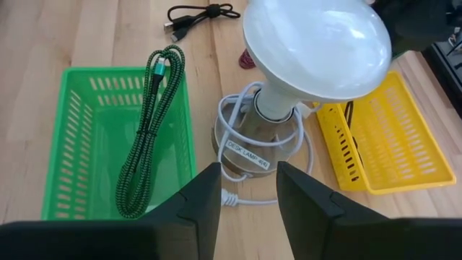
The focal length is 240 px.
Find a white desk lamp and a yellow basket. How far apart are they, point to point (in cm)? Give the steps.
White desk lamp: at (318, 44), depth ≈ 12.1 cm
Yellow basket: at (403, 165), depth ≈ 27.5 cm
Gap across the image ≈ 18.2 cm
Depth gap = 27.5 - 12.1 = 15.4 cm
Straight-line distance = sqrt(gap across the image^2 + depth gap^2) = sqrt(18.2^2 + 15.4^2) = 23.8 cm
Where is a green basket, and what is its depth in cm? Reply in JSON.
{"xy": [97, 122], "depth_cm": 25.3}
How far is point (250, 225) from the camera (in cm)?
24.1
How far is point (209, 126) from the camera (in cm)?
28.3
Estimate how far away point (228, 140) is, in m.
0.244
